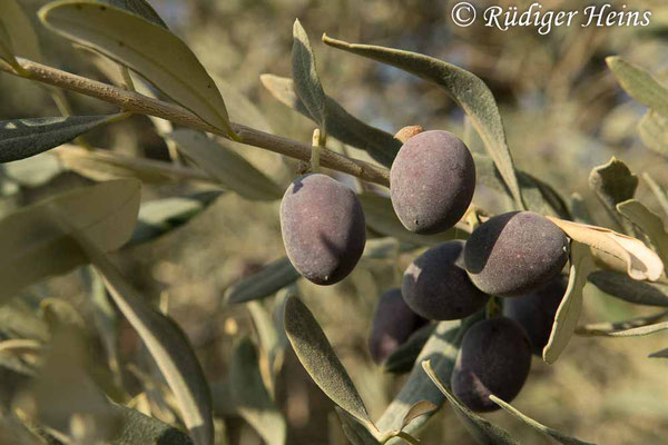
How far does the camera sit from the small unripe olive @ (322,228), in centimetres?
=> 18 centimetres.
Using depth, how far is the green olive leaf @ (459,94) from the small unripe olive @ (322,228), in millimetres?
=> 45 millimetres.
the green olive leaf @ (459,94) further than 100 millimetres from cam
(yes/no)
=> Yes.
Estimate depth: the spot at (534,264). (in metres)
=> 0.18 metres.
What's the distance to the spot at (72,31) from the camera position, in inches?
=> 7 inches.
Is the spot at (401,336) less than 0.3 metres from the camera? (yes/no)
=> Yes.
